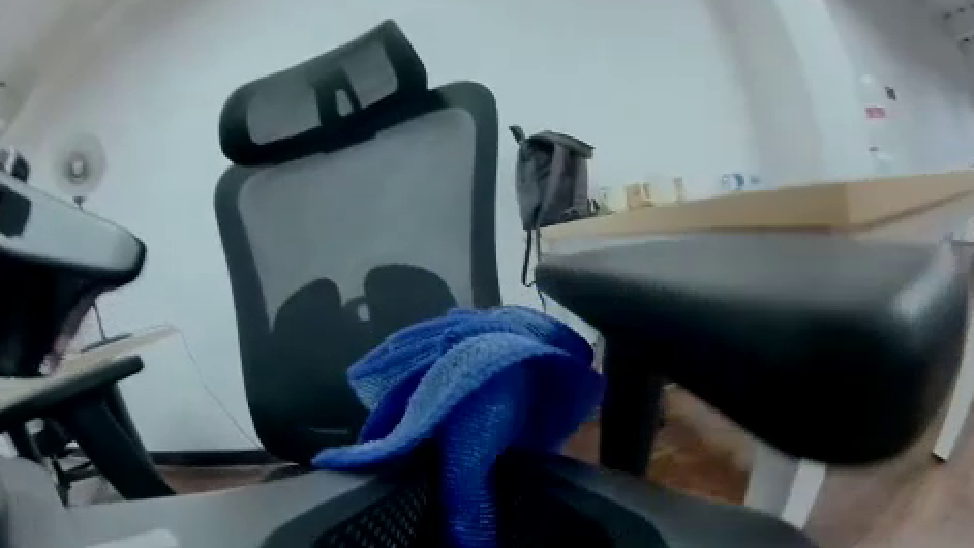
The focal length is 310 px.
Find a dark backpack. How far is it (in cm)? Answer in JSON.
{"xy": [551, 160], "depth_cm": 82.2}
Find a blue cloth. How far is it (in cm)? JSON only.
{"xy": [476, 404], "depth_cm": 9.7}
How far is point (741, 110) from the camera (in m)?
0.961
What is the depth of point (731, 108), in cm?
95.9
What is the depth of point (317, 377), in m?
0.430
